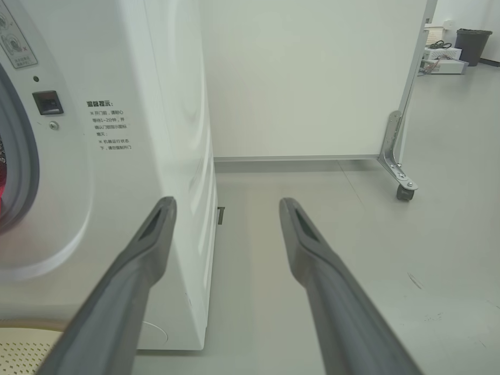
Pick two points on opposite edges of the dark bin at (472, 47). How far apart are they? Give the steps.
Physical size ≈ 32.7 cm
Endpoints: (454, 45), (483, 49)
Size in pixels = sqrt((483 - 454)^2 + (49 - 45)^2) = 29 px
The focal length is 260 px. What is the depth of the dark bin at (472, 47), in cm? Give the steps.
Depth = focal length * physical size / size in pixels = 260 * 32.7 / 29 = 293.2 cm
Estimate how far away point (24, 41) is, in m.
0.207
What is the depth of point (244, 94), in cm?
85.6
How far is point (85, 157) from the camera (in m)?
0.253
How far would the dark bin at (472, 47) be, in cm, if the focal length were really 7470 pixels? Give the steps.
Depth = focal length * physical size / size in pixels = 7470 * 32.7 / 29 = 8423.1 cm
